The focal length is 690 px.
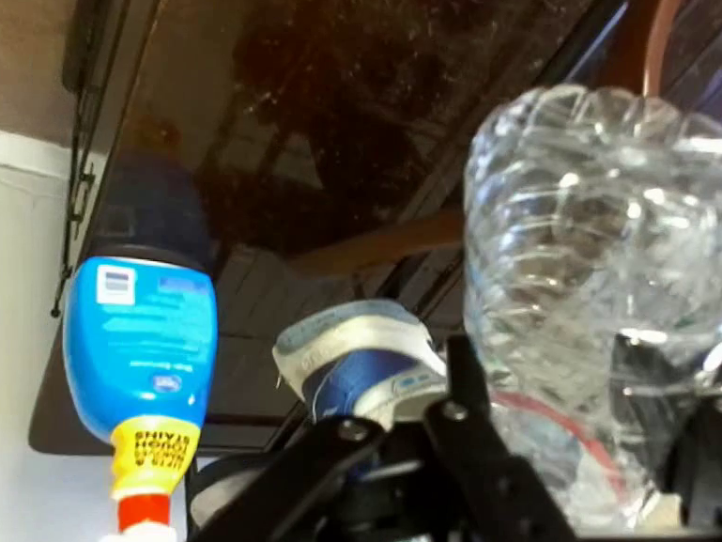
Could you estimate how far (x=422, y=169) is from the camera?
583 mm

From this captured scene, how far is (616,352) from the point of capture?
13.6cm

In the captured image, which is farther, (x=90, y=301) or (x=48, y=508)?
(x=48, y=508)

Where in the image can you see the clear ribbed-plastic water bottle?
(622,222)

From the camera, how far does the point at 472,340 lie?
0.508 feet

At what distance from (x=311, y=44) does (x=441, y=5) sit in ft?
0.302

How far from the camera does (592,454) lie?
139 mm

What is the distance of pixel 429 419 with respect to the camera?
12.3cm

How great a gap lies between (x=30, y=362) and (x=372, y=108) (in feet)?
2.734

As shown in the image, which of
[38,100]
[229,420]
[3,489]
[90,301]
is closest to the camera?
[90,301]

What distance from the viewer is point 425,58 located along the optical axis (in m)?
0.498

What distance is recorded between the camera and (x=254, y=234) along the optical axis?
60.2cm

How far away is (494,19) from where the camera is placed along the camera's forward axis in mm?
484

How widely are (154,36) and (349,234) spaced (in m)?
0.243

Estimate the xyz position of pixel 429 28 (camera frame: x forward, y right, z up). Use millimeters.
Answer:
(480, 48, 168)

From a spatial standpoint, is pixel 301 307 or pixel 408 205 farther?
pixel 301 307

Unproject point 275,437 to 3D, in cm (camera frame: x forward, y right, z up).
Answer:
(87.5, -10.6, -21.0)

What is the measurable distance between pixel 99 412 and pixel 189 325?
3.65 inches
